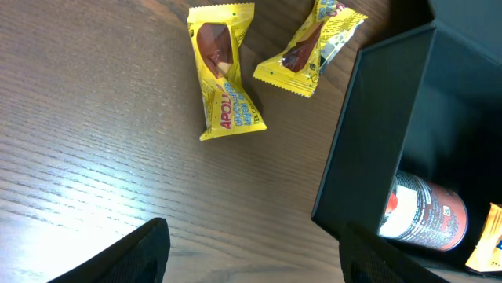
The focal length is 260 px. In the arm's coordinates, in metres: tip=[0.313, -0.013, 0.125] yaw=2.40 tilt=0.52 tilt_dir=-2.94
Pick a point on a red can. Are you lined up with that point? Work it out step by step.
Red can: at (424, 221)
Where the gripper would land: (202, 173)
Offset right in the image ≈ 0.174 m
Offset up in the image ≈ -0.036 m
Image right, in the arm's axes = (cos(yaw), sin(yaw)) = (cos(2.40), sin(2.40)) = (-0.737, 0.675)
Image up, in the arm's axes = (-sin(yaw), cos(yaw)) = (-0.675, -0.737)
Move = offset right * image right + offset up * image up = 0.174 * (-0.737, 0.675) + (-0.036) * (-0.675, -0.737) = (-0.104, 0.144) m
New position = tip + move = (0.313, -0.013) + (-0.104, 0.144) = (0.209, 0.131) m
Length of the move = sqrt((-0.104)^2 + 0.144^2) = 0.178 m
Lined up (within 0.02 m)? 0.178 >= 0.02, so no
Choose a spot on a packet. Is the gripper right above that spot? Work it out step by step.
Packet: at (218, 23)
Where the gripper would land: (202, 173)
Offset right in the image ≈ 0.007 m
Offset up in the image ≈ 0.119 m
Image right, in the arm's axes = (cos(yaw), sin(yaw)) = (cos(2.40), sin(2.40)) = (-0.737, 0.675)
Image up, in the arm's axes = (-sin(yaw), cos(yaw)) = (-0.675, -0.737)
Move = offset right * image right + offset up * image up = 0.007 * (-0.737, 0.675) + 0.119 * (-0.675, -0.737) = (-0.085, -0.083) m
New position = tip + move = (0.313, -0.013) + (-0.085, -0.083) = (0.228, -0.096) m
Length of the move = sqrt((-0.085)^2 + (-0.083)^2) = 0.119 m
Lined up (within 0.02 m)? 0.119 >= 0.02, so no
